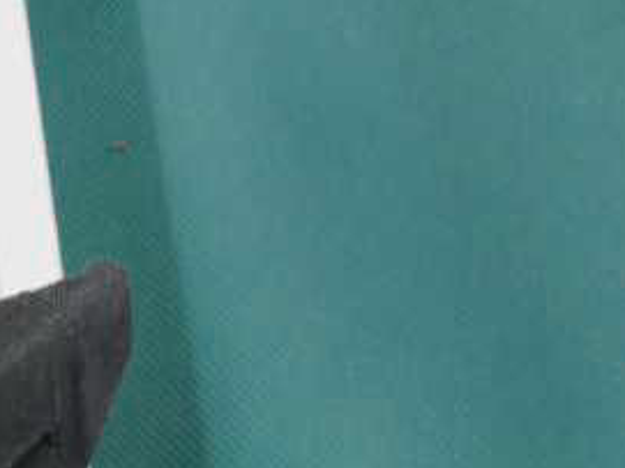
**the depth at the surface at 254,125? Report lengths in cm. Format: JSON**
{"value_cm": 26.5}

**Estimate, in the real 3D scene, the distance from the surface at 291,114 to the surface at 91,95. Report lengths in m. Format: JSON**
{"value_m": 0.037}

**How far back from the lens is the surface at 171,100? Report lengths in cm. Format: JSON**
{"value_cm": 26.8}

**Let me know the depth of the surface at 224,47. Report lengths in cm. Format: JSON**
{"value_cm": 27.0}

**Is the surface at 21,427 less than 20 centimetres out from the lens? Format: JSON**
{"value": true}

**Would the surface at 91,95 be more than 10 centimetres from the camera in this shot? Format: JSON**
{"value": true}

